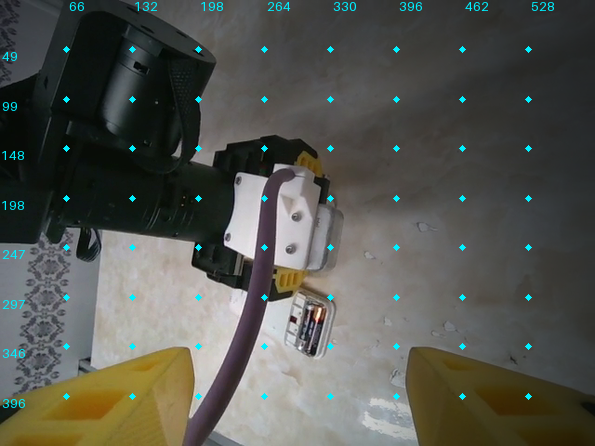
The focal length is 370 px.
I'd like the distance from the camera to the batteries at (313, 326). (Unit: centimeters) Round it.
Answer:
32
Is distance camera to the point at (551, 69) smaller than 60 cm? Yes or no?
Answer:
yes
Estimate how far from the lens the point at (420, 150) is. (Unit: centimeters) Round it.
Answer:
28
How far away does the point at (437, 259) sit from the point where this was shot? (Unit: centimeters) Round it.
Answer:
26
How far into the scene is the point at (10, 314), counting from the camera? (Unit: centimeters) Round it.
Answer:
66
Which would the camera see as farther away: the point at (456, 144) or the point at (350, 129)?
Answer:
point at (350, 129)
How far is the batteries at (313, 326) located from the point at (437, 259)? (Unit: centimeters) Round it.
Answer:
12
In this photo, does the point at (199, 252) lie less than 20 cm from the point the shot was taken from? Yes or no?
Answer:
no
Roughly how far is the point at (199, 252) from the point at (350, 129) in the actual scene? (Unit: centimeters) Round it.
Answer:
17
